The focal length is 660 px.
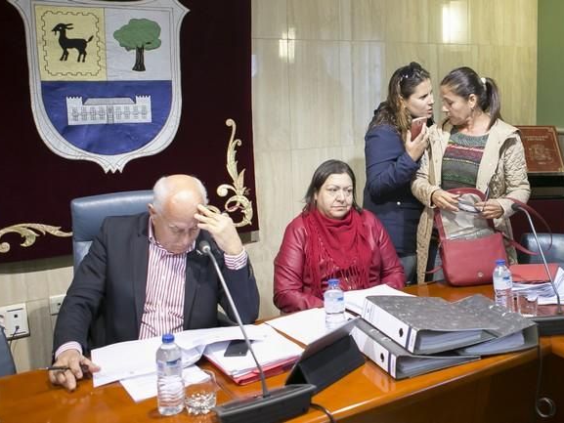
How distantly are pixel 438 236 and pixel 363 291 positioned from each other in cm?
63

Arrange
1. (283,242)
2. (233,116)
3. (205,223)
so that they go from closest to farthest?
(205,223) < (283,242) < (233,116)

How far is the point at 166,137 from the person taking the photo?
9.89 feet

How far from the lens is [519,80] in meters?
4.10

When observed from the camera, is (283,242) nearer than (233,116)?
Yes

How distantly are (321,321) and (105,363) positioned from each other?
0.64m

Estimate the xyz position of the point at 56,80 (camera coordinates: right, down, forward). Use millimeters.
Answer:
(-923, -536, 2732)

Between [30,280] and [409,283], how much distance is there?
1.61 m

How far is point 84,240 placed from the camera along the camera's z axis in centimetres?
222

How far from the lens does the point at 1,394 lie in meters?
1.63

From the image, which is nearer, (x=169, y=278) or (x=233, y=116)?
(x=169, y=278)

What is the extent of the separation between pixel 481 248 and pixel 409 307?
65 centimetres

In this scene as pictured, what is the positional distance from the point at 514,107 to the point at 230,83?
195cm

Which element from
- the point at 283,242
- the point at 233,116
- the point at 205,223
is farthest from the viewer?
the point at 233,116

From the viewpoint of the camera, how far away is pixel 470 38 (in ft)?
12.7

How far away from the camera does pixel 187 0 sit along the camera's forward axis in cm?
298

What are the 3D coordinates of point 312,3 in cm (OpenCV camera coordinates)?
(15, -105, 335)

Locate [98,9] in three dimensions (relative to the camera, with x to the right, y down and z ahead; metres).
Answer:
(-0.77, -0.84, 2.78)

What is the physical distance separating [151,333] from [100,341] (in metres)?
0.19

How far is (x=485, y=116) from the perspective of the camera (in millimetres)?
2694

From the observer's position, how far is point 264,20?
10.6 feet

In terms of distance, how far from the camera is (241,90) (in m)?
3.16

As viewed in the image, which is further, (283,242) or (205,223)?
(283,242)
